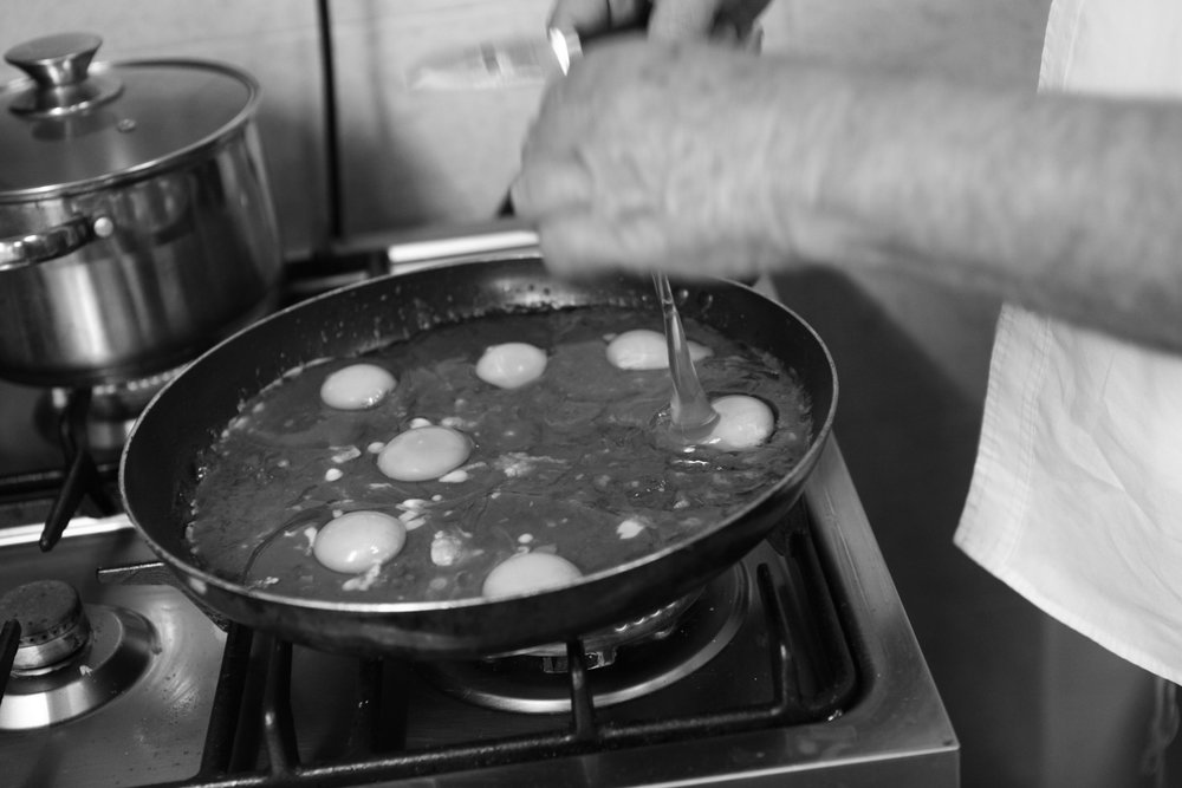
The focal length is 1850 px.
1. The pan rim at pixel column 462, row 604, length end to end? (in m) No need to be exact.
approximately 0.26 m
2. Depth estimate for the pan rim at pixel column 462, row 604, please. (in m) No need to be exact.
approximately 0.65 m
